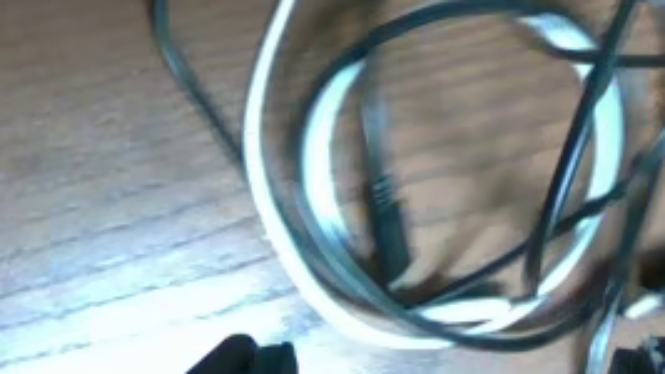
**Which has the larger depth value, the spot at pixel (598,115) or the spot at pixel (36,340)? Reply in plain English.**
I think the spot at pixel (598,115).

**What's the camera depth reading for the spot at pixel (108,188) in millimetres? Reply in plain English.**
The depth is 215 mm.

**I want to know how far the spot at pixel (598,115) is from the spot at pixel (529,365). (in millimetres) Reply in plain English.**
About 81 mm apart.

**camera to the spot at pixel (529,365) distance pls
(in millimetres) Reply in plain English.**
The spot at pixel (529,365) sits about 252 mm away.

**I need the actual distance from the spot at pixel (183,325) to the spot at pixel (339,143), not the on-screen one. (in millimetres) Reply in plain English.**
About 63 mm.

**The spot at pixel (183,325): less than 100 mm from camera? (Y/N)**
N

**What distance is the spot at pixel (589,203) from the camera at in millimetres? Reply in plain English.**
Roughly 251 mm from the viewpoint.

